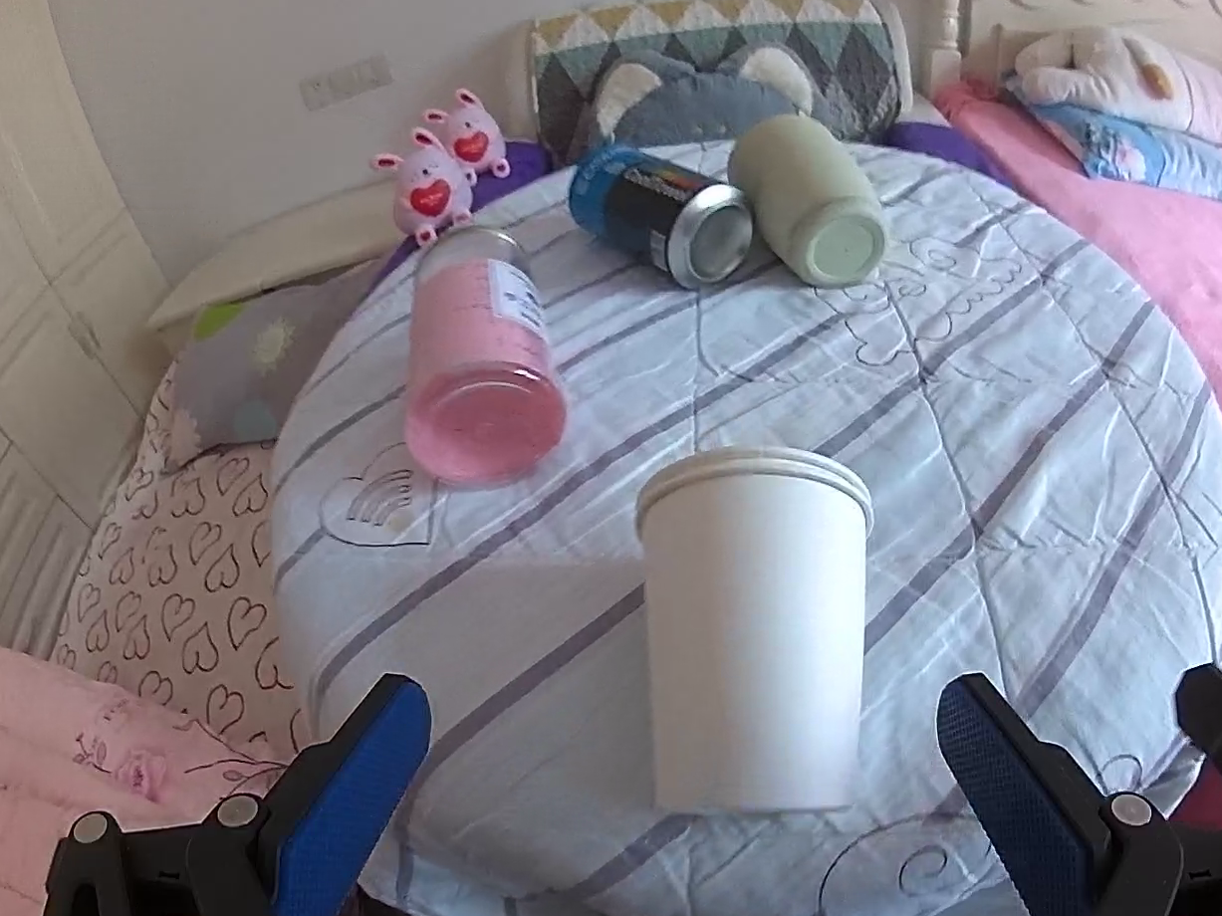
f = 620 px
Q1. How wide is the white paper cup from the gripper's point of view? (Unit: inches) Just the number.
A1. 2.3

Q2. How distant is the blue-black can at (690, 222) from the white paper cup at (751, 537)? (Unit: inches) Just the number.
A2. 8.4

